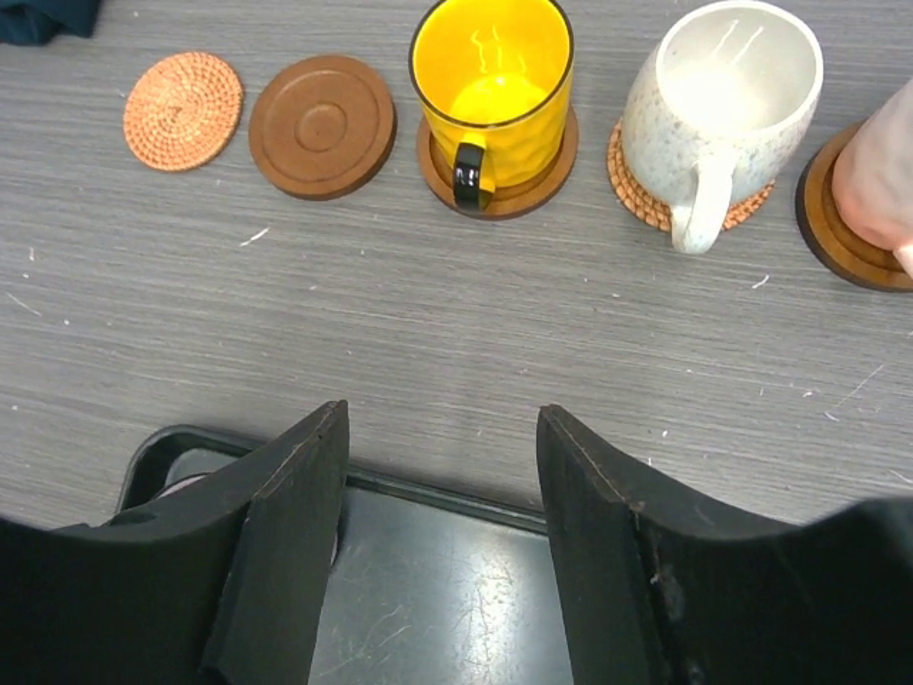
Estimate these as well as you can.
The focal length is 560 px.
Range to the woven brown coaster at pixel [654, 213]? Reply in plain English.
Along the camera's viewing axis, the woven brown coaster at pixel [654, 213] is 35.8 centimeters out.
Range to the yellow cup at pixel [490, 60]? Reply in plain English.
Along the camera's viewing axis, the yellow cup at pixel [490, 60] is 35.3 centimeters out.
Range to the white cup at pixel [721, 106]? Reply in plain English.
Along the camera's viewing axis, the white cup at pixel [721, 106] is 31.6 centimeters out.
For alignment with the yellow cup at pixel [490, 60], would you move the gripper left or right? Reply in plain English.
To reach the yellow cup at pixel [490, 60], the hand has to go right.
right shift needed to reach the white cup at pixel [721, 106]?
yes
By how much, and which way, is the woven brown coaster at pixel [654, 213] off to the side of the gripper? Reply in plain English.
The off-center distance of the woven brown coaster at pixel [654, 213] from the gripper centerline is 13.4 centimeters to the right.
